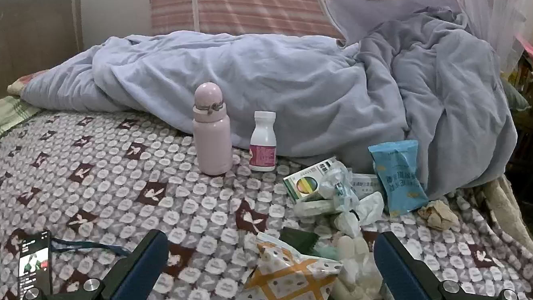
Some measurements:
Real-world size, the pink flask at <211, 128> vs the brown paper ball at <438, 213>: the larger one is the pink flask.
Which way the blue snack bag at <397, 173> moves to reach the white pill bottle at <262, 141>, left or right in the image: left.
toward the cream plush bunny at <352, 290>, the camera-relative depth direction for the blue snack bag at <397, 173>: closer
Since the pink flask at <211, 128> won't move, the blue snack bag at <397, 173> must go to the left in the image to meet it.
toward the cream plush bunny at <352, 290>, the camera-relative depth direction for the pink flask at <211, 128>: closer
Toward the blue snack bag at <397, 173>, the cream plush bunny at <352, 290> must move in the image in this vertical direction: up.
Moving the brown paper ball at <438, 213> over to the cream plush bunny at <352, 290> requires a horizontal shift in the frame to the left.
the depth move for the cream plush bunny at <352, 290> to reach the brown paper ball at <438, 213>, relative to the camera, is farther
